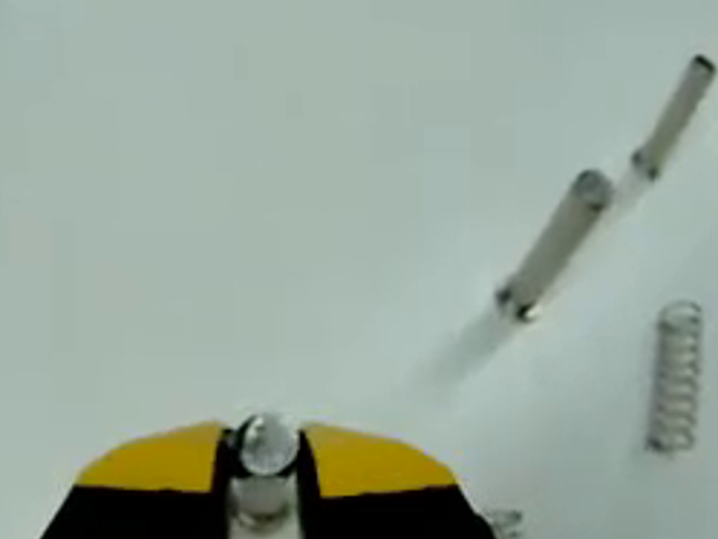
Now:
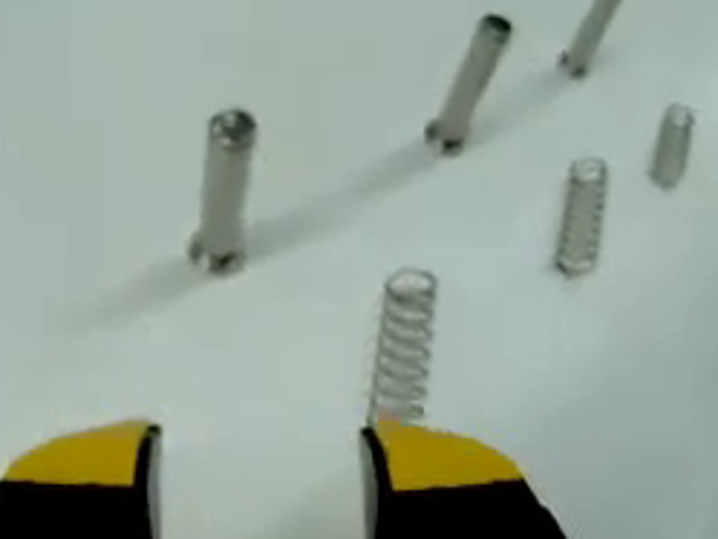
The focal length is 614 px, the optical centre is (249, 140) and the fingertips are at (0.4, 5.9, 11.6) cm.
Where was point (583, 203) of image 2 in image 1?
[677, 356]
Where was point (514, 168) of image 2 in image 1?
[596, 322]
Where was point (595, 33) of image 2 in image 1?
[673, 129]
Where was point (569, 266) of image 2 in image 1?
[665, 442]
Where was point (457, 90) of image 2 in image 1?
[534, 257]
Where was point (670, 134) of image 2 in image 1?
out of view
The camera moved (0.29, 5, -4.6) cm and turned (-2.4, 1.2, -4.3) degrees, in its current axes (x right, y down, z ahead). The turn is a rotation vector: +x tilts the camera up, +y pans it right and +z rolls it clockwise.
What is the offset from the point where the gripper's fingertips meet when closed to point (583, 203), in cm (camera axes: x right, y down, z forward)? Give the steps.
Same point in image 1: (677, 356)
Lens distortion: too large to triangulate
Depth ≈ 20.9 cm
Right of the camera ≈ 12.8 cm
Down from the camera ≈ 2.4 cm
From the fingertips = (right, down, depth) − fingertips = (12.8, 2.4, 20.9) − (0.4, 5.9, 11.6) = (12.4, -3.5, 9.3) cm
Between the fingers? no
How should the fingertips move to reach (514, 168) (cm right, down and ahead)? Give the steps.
Same point in image 1: (596, 322)
Lens distortion: too large to triangulate
Depth ≈ 22.6 cm
Right of the camera ≈ 10.5 cm
Down from the camera ≈ 1.1 cm
From the fingertips = (right, down, depth) − fingertips = (10.5, 1.1, 22.6) − (0.4, 5.9, 11.6) = (10.1, -4.8, 11.0) cm
Between the fingers? no
